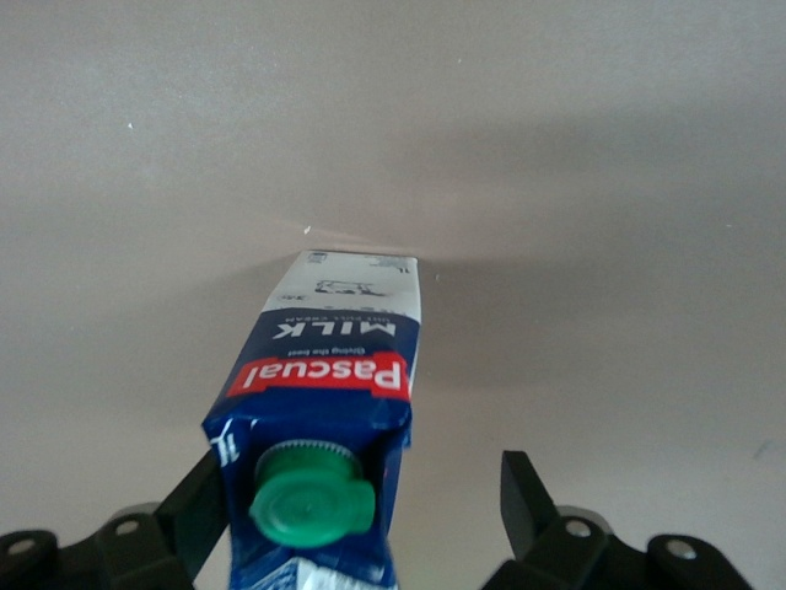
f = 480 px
What distance is the blue-white milk carton at (x=329, y=407) from the camera at? No need to be exact.

About 6 in.

